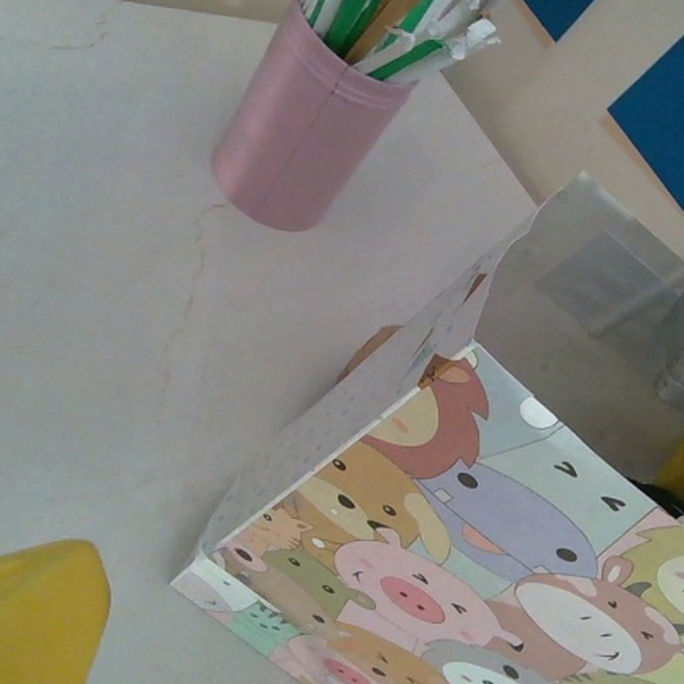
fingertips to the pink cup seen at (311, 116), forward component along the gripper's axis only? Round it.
38 centimeters
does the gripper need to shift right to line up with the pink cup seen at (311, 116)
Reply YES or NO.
NO
